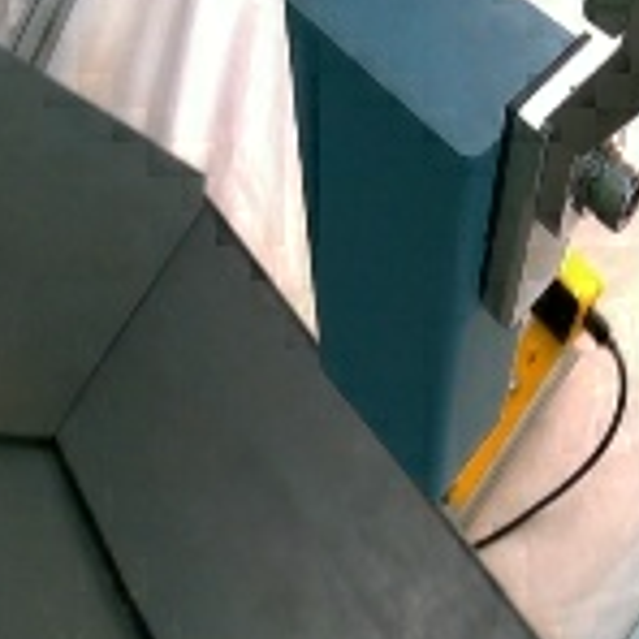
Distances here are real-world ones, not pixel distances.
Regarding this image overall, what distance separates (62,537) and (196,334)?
16.2cm

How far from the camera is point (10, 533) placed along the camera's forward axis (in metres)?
0.44

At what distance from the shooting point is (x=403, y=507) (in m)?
0.50

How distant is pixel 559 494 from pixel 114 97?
2.194ft

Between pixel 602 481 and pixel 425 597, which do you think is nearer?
pixel 425 597

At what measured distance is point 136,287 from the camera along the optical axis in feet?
1.93

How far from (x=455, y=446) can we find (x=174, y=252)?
489mm

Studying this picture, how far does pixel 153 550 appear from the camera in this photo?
47.3cm

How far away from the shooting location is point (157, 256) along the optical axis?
1.991 feet

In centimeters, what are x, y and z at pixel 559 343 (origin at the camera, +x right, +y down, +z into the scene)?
(18.7, 1.4, 51.3)

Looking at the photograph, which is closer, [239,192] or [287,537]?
[287,537]

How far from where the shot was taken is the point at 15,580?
0.42 m

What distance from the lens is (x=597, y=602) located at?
0.52m

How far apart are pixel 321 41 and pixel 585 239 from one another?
1.690 ft

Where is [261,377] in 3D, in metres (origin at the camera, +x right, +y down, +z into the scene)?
(-0.046, 0.035, 0.553)

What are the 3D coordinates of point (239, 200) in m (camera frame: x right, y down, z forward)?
(-0.088, -0.099, 0.767)

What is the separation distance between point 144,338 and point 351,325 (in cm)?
42.9

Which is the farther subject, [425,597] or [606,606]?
[606,606]

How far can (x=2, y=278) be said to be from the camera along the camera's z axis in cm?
48.8

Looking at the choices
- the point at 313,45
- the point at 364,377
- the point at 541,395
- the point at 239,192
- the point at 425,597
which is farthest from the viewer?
the point at 239,192

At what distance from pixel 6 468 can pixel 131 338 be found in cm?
12.7

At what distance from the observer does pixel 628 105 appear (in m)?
0.10

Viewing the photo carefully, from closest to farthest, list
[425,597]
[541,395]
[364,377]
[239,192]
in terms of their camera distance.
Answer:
1. [364,377]
2. [425,597]
3. [541,395]
4. [239,192]
